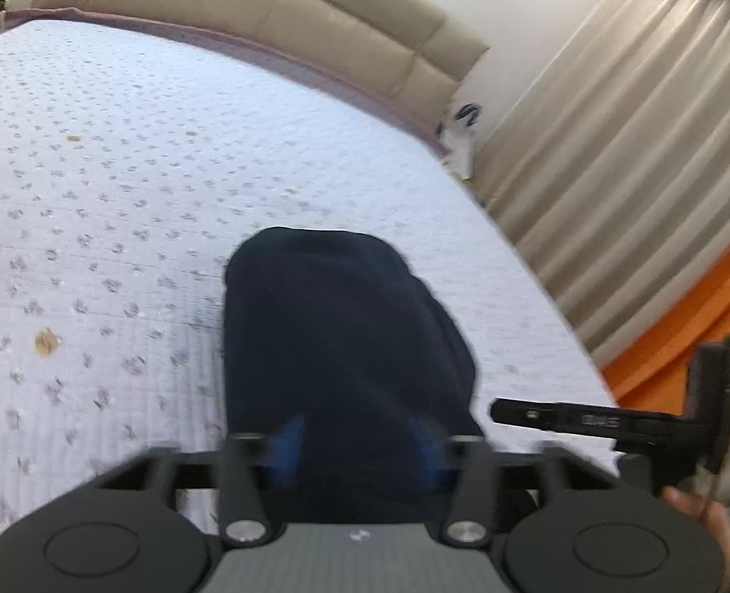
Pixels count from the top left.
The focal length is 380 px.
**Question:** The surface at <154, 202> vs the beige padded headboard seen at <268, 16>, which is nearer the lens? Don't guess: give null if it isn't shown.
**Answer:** The surface at <154, 202>.

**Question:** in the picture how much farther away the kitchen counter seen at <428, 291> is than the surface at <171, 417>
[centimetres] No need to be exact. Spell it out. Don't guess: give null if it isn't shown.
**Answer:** null

